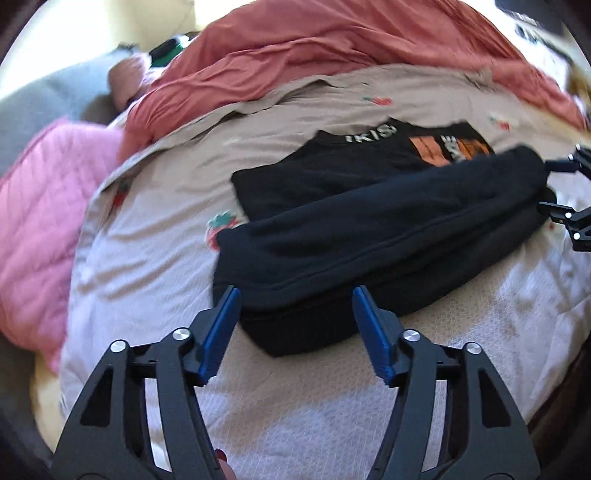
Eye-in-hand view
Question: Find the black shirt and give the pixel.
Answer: x=369, y=229

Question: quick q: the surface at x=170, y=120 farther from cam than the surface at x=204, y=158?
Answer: Yes

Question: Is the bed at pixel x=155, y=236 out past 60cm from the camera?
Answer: No

